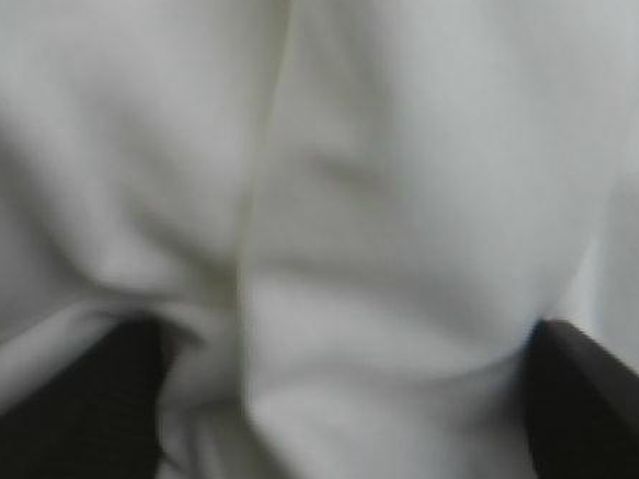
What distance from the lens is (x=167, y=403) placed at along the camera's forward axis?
11.5 centimetres

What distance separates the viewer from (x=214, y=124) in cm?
10.3

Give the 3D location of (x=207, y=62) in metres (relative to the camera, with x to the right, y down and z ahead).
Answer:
(-0.017, -0.027, 0.106)

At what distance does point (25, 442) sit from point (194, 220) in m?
0.036

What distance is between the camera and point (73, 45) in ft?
0.339

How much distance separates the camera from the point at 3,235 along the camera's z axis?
106 mm

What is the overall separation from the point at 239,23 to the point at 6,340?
6.0cm

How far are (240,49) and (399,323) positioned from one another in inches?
1.89

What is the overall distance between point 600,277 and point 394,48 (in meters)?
0.066

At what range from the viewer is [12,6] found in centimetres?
10.4

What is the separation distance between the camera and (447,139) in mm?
98

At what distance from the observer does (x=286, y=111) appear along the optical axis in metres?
0.105

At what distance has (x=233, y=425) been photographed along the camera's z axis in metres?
0.112

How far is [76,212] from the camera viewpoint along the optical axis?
0.340ft

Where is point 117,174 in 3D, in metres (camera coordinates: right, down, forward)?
(-0.030, -0.010, 0.105)

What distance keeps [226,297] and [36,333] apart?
1.11 inches

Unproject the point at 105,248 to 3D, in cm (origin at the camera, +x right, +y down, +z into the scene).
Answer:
(-3.1, 0.1, 10.6)
